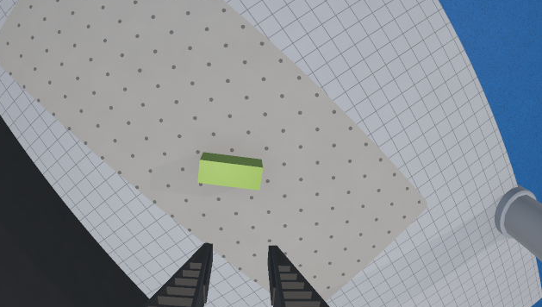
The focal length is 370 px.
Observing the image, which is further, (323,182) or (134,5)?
(323,182)

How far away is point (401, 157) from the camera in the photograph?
514mm

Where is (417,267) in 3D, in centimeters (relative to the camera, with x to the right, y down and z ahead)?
(24.8, 18.7, 56.4)

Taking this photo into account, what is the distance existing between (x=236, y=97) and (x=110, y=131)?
0.18 m

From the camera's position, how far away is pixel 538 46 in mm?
1091

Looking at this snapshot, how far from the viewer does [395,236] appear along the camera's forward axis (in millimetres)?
545

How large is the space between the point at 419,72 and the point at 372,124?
0.10m

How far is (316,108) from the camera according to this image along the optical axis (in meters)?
0.49

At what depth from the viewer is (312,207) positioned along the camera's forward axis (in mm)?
522

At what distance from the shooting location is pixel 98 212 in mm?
504

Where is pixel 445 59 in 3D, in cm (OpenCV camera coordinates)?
(25.2, -13.6, 48.2)

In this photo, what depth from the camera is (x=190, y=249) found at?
0.53 meters

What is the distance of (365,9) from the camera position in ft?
1.51

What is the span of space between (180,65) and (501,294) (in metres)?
0.72

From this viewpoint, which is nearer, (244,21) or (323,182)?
(244,21)

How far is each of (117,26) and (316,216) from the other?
0.38 meters

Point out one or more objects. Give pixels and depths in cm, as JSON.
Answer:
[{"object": "block", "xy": [230, 171], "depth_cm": 46.0}]
